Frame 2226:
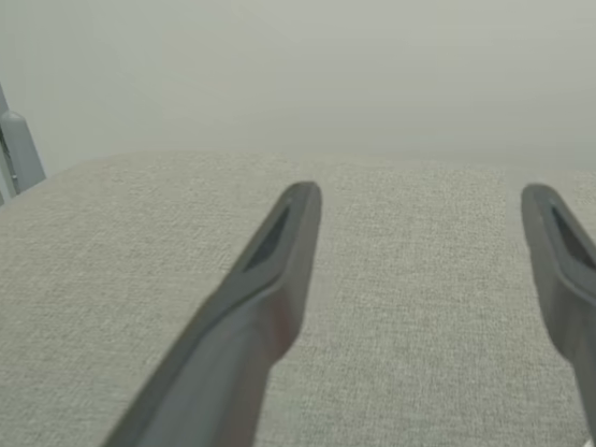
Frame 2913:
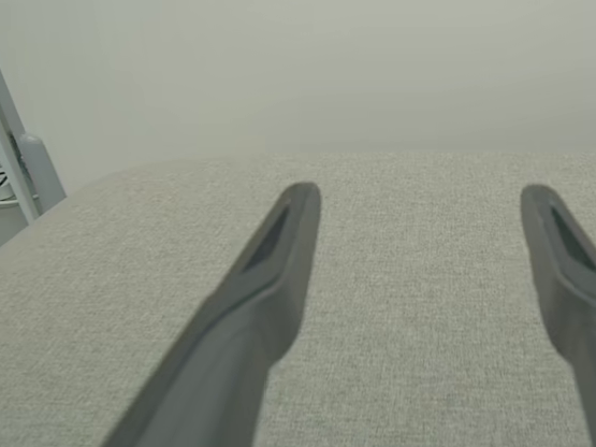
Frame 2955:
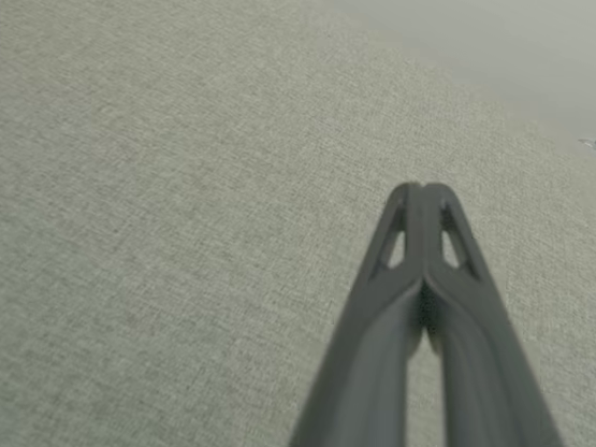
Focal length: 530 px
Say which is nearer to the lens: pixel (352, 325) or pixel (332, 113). pixel (352, 325)
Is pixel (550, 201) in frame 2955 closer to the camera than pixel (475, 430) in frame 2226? Nope
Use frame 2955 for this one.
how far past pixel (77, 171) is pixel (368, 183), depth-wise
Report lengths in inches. 1.5
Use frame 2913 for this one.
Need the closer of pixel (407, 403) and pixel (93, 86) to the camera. pixel (407, 403)
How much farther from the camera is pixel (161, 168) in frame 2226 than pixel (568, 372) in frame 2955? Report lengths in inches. 9.6
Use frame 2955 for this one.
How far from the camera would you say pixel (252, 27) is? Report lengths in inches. 13.9
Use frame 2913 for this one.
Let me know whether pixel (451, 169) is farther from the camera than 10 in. Yep
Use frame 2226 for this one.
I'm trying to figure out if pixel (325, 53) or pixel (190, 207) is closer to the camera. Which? pixel (190, 207)
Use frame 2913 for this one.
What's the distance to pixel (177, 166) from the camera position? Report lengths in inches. 21.2
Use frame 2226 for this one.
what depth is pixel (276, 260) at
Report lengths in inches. 3.6
